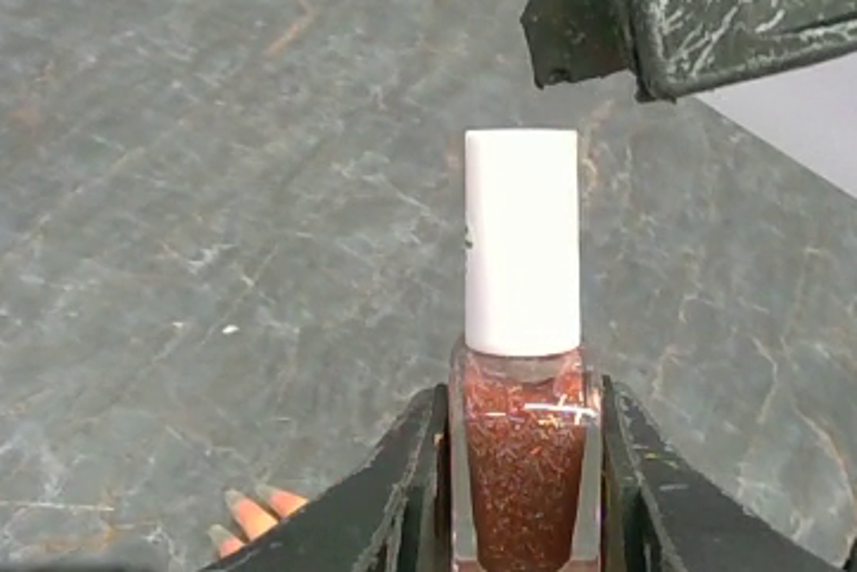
Assuming the white cap at column 521, row 169 stays put, should the nail polish bottle be carried down or up in the picture to reach it?
[A] down [B] up
=> B
Is the white cap at column 521, row 169 thinner than 3 centimetres in width?
[A] Yes [B] No
=> A
